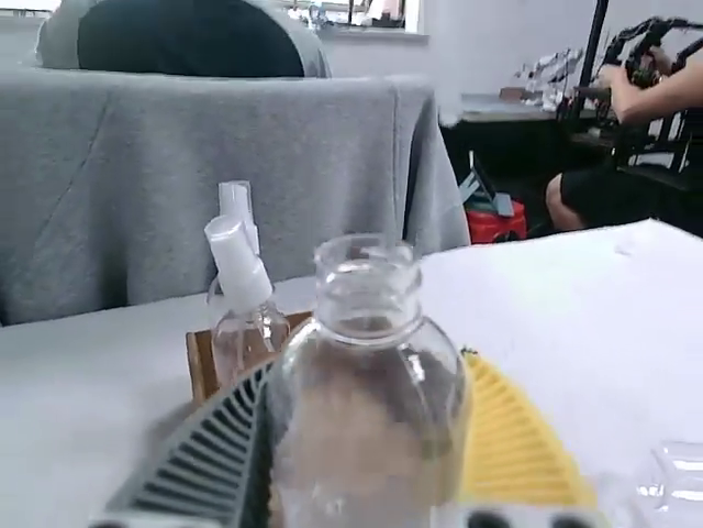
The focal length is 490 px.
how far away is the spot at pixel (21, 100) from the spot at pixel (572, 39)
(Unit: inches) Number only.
104.0
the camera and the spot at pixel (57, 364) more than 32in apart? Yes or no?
no
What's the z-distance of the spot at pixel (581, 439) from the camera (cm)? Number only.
33.2
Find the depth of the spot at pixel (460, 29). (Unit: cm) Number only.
228.0
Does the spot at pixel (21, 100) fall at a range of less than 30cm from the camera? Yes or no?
no
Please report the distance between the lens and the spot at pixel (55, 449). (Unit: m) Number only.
0.336
